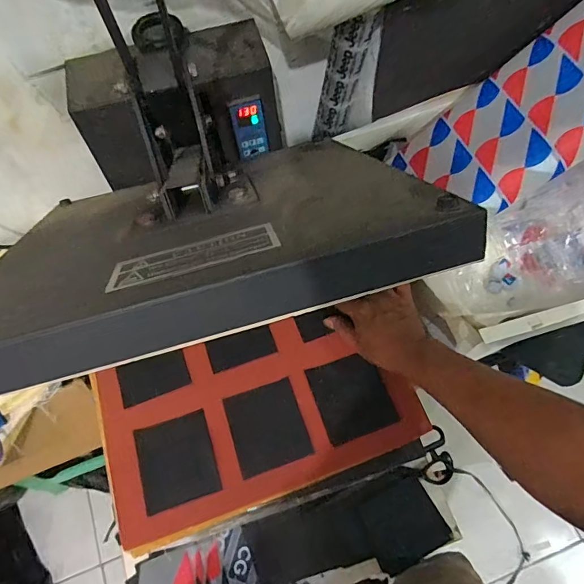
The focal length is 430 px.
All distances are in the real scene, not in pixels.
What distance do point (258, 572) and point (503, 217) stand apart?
0.650 meters

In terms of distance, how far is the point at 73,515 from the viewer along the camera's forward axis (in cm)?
118.5

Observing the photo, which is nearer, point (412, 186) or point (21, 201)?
point (412, 186)

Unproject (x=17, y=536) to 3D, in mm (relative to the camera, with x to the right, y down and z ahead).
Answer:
(-740, 659, 1160)

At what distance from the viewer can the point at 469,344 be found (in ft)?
1.876

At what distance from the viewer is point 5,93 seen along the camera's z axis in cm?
60.0

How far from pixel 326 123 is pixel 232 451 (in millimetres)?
557

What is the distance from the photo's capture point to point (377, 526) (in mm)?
610

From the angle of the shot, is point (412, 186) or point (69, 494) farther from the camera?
point (69, 494)

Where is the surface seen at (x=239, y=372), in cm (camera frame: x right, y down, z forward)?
(-6.9, 10.6, 56.9)

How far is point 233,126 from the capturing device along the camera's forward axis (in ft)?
1.942

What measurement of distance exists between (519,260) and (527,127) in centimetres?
20.9

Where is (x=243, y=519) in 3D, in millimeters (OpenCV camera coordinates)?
(-59, 273, 514)

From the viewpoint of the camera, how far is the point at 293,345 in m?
0.576

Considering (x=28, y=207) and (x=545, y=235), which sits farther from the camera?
(x=28, y=207)

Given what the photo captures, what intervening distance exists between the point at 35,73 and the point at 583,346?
0.963 m

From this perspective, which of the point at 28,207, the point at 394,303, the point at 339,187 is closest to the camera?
the point at 339,187

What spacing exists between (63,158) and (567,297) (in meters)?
0.839

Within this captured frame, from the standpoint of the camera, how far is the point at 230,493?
51.2cm

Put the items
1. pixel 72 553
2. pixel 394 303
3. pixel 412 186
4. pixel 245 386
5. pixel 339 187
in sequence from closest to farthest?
1. pixel 412 186
2. pixel 339 187
3. pixel 394 303
4. pixel 245 386
5. pixel 72 553

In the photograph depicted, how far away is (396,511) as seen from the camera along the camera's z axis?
2.020 feet

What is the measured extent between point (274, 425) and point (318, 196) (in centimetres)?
30.6

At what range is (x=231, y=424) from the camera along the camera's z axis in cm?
54.1
